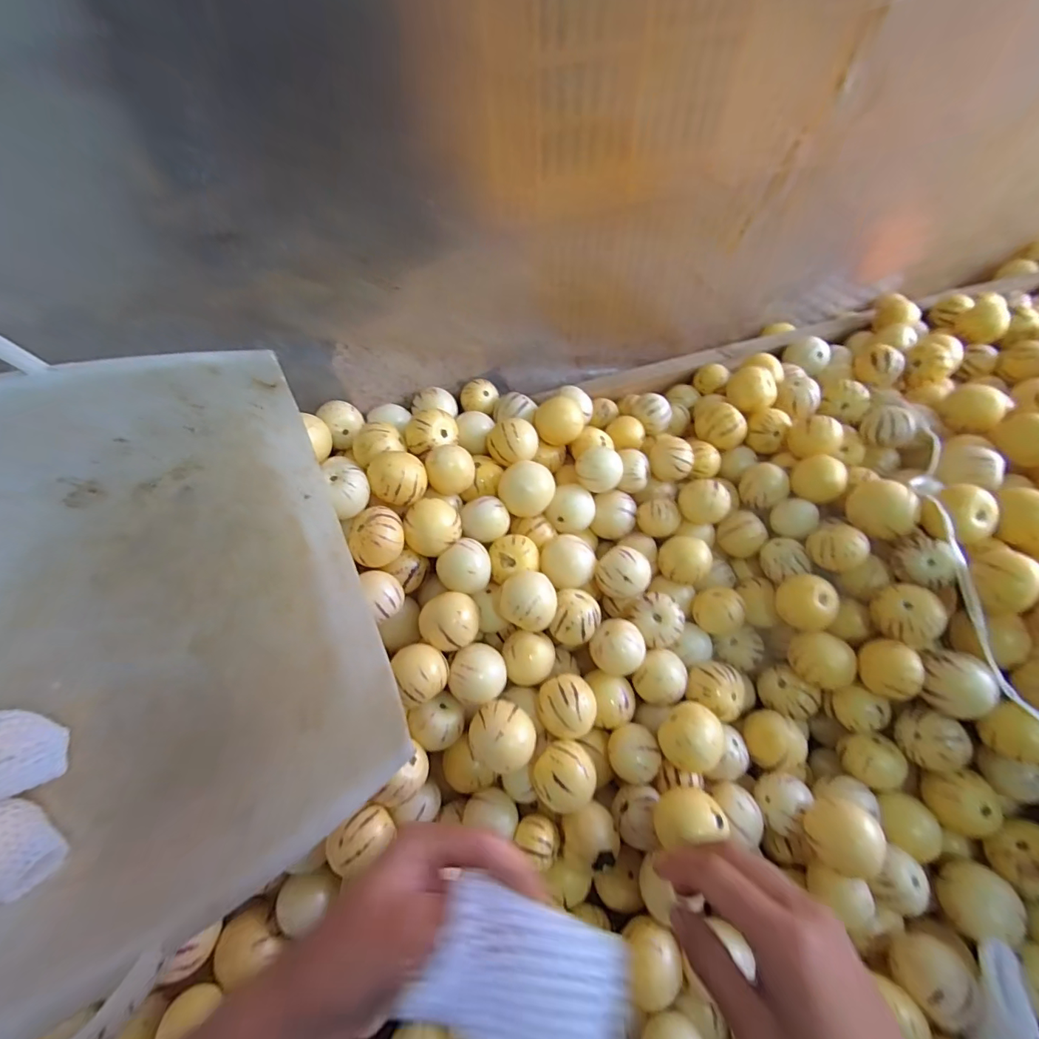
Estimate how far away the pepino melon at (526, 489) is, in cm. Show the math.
Edges: (497, 490), (556, 489)
Actual size ≈ 5.8 cm
Size in pixels = √((556 - 497)² + (490 - 489)²) = 59 px
Focal length ≈ 470 px
Depth = focal length · actual size / size in pixels = 470 · 5.8 / 59 = 46.2 cm
